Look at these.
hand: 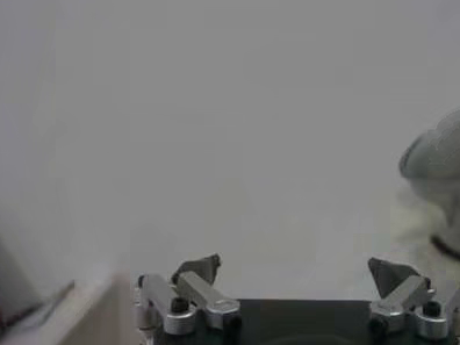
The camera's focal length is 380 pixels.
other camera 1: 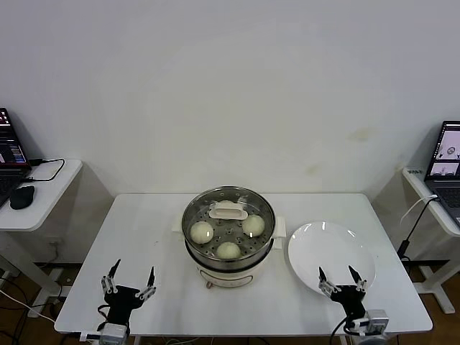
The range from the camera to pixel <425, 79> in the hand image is 57.5 centimeters.
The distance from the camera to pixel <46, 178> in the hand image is 70.1 centimeters.
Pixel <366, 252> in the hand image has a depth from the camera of 64.3 centimeters.
